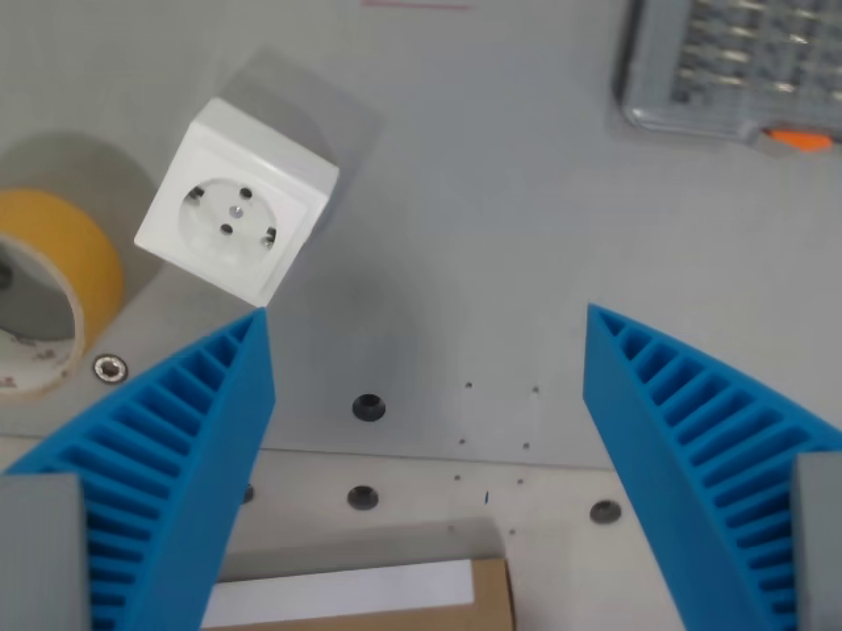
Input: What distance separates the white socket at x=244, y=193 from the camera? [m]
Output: 0.34
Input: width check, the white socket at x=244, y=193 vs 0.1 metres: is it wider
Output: no
